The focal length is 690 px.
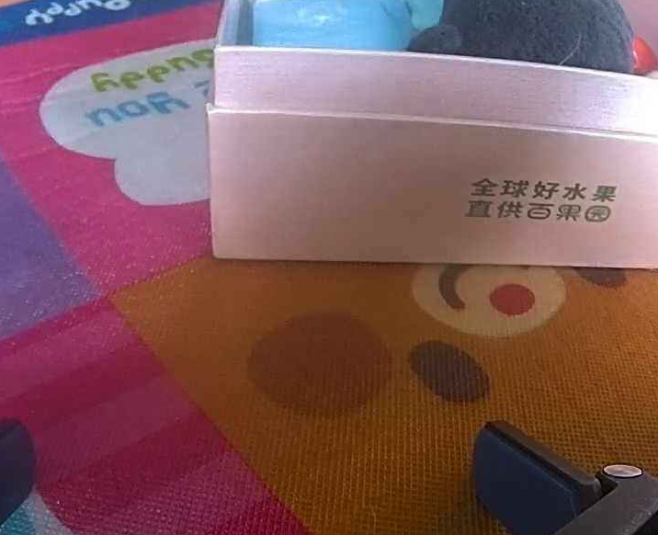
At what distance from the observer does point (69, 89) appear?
29.1cm

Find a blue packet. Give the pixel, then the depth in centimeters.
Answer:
(323, 22), 23.2 centimeters

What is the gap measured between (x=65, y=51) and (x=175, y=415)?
9.12 inches

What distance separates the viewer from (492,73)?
173mm

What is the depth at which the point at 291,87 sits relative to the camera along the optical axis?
0.174m

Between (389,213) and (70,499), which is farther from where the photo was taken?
(389,213)

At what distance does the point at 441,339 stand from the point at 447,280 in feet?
0.084

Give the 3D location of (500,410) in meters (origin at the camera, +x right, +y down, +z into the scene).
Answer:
(0.044, 0.036, 0.168)

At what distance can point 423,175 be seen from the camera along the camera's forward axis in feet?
0.626

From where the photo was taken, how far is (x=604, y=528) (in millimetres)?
80

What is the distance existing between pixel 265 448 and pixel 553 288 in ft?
0.347

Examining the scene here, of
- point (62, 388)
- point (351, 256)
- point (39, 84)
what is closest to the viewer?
point (62, 388)

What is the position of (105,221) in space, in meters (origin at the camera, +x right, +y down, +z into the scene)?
(-0.074, -0.015, 0.218)

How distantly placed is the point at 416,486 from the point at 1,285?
0.435 feet

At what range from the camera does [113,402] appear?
160 mm

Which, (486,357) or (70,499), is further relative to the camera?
(486,357)

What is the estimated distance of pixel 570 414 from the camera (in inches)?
6.61

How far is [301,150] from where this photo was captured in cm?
18.4
